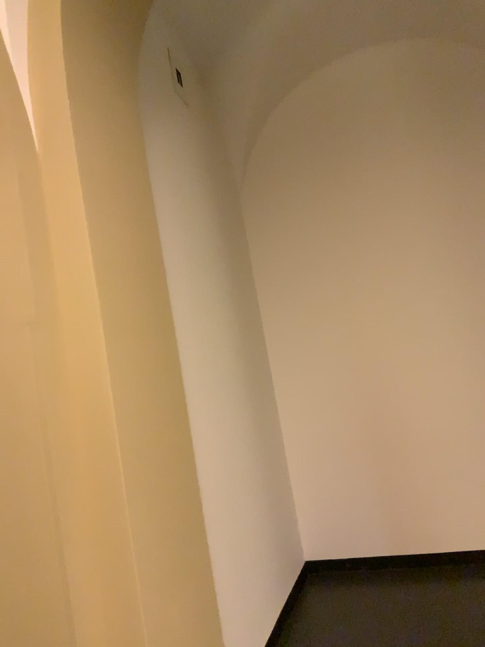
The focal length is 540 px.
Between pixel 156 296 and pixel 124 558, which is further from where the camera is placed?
pixel 156 296

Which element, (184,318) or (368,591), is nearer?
(184,318)

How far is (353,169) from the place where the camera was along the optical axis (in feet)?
13.2

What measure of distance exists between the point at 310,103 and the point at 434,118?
36.2 inches

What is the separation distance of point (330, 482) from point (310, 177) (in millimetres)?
2283

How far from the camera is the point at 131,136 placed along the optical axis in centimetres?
216

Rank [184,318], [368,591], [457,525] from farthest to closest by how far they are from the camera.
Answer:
1. [457,525]
2. [368,591]
3. [184,318]

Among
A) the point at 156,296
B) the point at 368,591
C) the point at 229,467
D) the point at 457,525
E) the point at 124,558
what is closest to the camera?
the point at 124,558

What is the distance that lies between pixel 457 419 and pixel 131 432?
2.74 meters

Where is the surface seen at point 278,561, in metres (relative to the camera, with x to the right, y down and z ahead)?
(0.23, 1.53, 3.39)

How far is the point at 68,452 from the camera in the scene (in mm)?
1588

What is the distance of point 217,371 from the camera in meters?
3.01

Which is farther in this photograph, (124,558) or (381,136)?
(381,136)

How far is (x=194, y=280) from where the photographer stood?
293cm

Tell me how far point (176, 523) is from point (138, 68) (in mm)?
1817

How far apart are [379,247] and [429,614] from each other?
2357 millimetres

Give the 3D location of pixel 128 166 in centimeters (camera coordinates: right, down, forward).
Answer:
(-44, -58, 209)

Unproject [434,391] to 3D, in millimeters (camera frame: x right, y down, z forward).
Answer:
(1346, 524, 3770)

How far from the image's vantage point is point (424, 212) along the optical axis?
12.6ft

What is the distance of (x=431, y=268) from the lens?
3.82 m

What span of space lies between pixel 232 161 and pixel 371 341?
1.70m

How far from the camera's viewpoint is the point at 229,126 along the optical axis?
13.1ft

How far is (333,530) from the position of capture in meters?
3.90
